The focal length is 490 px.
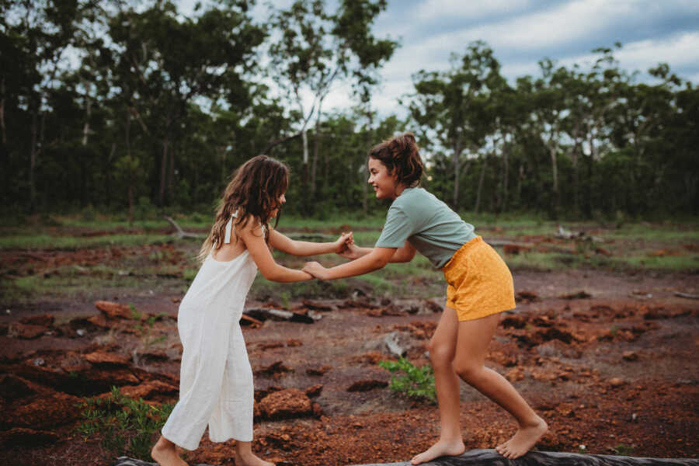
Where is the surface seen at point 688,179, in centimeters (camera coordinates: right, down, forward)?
(2579, -411, 3706)

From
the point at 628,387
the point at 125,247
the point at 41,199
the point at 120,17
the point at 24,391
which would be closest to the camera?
the point at 24,391

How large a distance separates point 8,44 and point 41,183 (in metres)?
13.5

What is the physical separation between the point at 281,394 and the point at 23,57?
25.5 metres

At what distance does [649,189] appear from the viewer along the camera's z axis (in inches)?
1395

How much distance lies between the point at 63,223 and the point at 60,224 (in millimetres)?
462

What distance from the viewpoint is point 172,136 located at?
1010 inches

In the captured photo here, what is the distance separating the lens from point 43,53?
23234 mm

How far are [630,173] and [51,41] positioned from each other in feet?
118

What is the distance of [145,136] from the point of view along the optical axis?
35.2m

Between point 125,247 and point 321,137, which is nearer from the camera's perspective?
point 125,247

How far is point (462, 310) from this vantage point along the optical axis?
2.41 metres

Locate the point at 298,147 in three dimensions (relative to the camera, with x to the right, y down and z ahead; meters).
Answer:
(-4.10, -6.85, 39.25)

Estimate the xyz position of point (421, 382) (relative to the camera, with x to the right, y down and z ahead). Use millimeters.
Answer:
(549, 1143, 3725)

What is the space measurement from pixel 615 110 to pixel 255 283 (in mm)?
34209

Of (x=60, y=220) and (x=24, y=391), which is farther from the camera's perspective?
(x=60, y=220)

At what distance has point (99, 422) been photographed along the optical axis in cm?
299

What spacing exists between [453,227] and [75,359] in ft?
12.2

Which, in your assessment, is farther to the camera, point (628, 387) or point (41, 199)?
point (41, 199)

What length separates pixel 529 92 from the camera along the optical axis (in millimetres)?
34906

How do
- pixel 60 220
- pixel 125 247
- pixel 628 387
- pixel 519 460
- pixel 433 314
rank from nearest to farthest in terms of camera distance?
pixel 519 460 → pixel 628 387 → pixel 433 314 → pixel 125 247 → pixel 60 220

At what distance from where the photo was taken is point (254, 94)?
30547 millimetres

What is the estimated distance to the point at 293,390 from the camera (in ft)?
12.0
